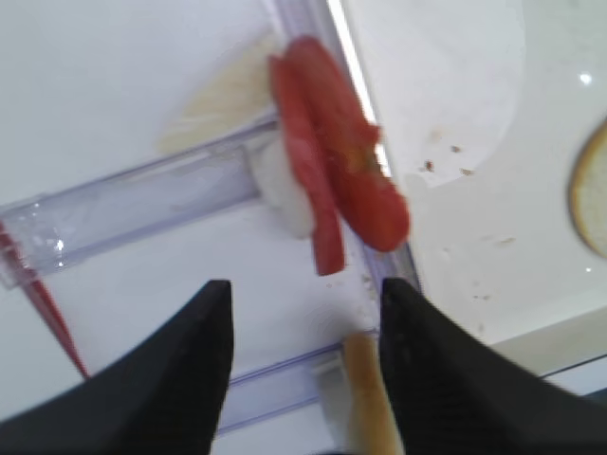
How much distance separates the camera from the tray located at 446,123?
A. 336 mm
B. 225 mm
B
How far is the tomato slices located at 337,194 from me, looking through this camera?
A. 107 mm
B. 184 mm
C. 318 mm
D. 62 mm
B
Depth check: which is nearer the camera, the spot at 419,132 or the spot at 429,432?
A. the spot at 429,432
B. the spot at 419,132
A
